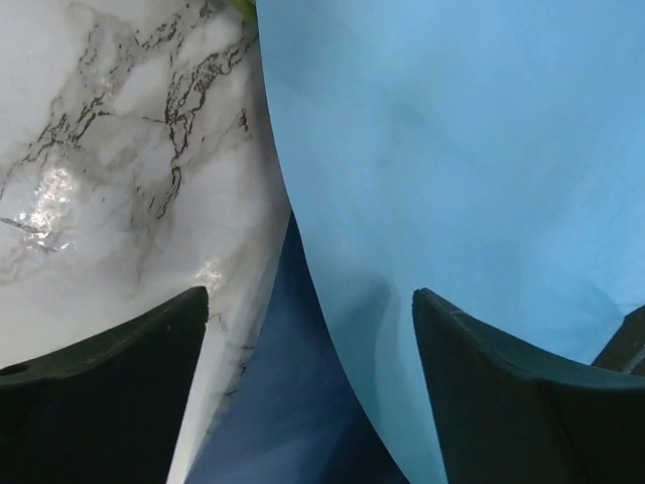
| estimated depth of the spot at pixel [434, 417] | 12 cm |
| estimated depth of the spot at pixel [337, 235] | 17 cm |
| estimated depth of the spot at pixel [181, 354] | 12 cm |
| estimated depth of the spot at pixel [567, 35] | 18 cm |
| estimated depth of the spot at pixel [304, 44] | 14 cm |
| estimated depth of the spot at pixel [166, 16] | 12 cm |
